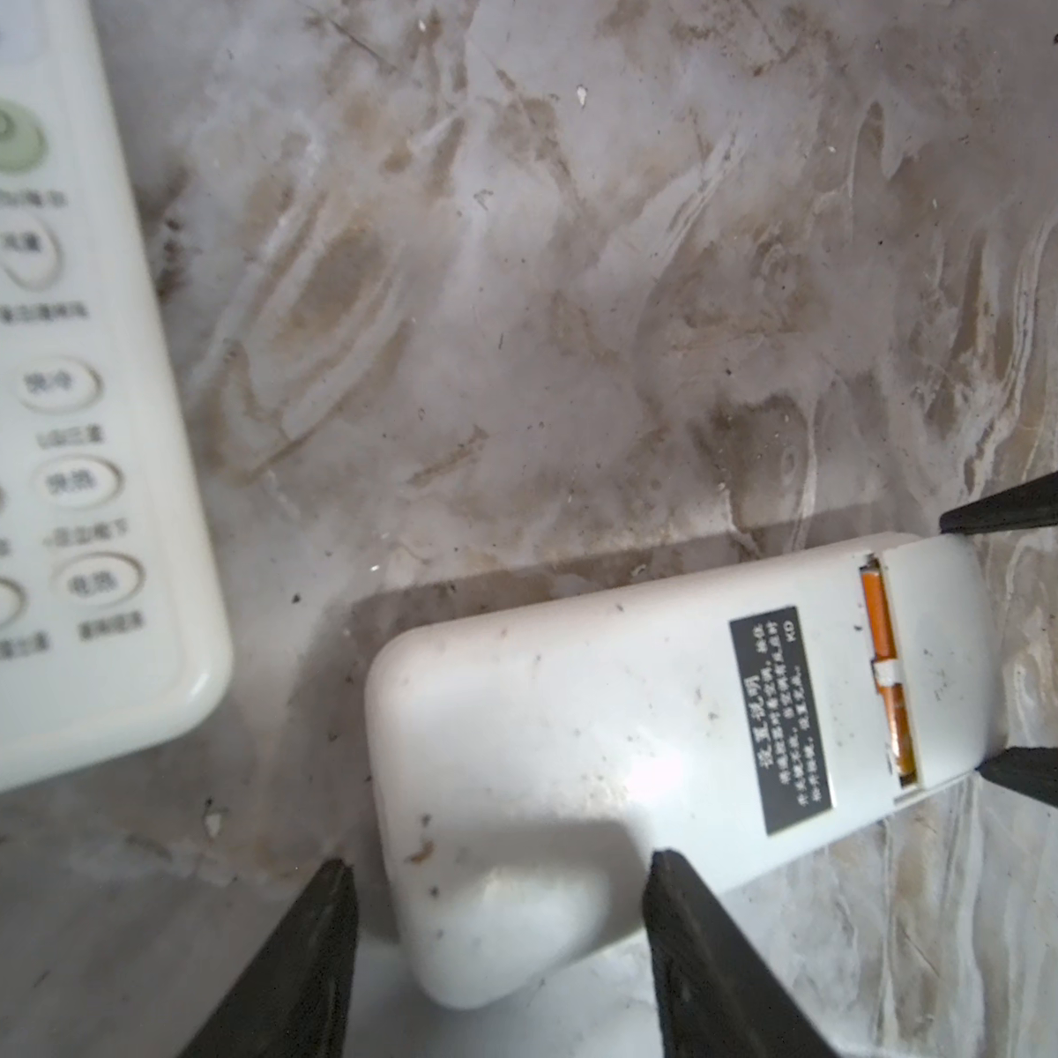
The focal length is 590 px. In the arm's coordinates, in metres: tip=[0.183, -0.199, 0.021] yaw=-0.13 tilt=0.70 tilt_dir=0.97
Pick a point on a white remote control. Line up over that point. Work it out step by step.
White remote control: pixel (578, 732)
Spot straight below the gripper: (493, 901)
Gap right in the image ~ 0.013 m
Gap up in the image ~ 0.024 m
Image right, in the arm's axes = (cos(yaw), sin(yaw)) = (cos(-0.13), sin(-0.13)) = (0.992, -0.130)
Image up, in the arm's axes = (-sin(yaw), cos(yaw)) = (0.130, 0.992)
Move = gap right * image right + gap up * image up = 0.013 * (0.992, -0.130) + 0.024 * (0.130, 0.992) = (0.016, 0.022) m
Target = tip + move = (0.183, -0.199) + (0.016, 0.022) = (0.199, -0.177) m
Length of the move = sqrt(0.016**2 + 0.022**2) = 0.027 m
Lined up to begin with (within 0.02 m)? 0.027 >= 0.02, so no
